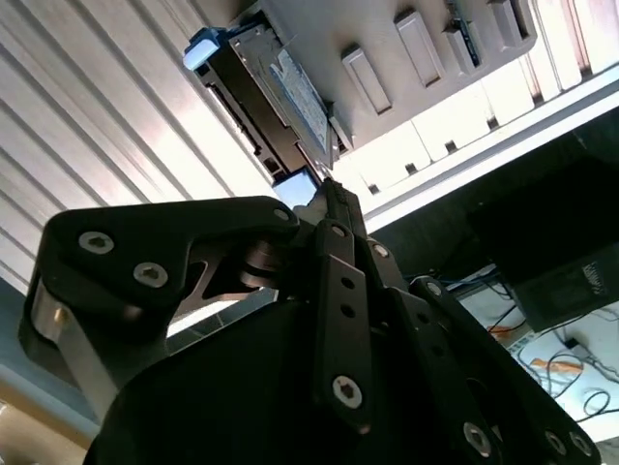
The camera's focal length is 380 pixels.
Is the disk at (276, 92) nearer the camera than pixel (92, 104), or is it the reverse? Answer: Looks like the disk at (276, 92).
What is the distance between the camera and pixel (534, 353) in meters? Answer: 1.442 m from the camera.
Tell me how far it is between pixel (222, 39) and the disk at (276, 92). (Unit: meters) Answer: About 0.035 m, straight-line.
